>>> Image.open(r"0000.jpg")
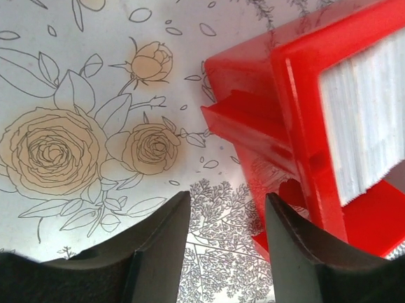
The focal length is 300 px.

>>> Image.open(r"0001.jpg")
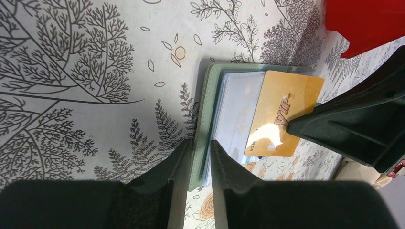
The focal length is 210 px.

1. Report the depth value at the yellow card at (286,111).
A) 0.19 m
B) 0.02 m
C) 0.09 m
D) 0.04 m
A
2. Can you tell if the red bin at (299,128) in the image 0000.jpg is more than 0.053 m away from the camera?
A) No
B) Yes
B
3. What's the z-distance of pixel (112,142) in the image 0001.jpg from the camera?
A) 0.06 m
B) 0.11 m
B
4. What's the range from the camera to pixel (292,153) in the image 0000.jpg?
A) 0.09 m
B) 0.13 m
A
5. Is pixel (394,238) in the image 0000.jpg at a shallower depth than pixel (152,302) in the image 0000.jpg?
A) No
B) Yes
A
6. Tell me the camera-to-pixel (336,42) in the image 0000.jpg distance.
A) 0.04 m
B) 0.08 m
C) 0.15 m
B
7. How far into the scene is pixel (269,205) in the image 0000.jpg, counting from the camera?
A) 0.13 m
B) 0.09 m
A
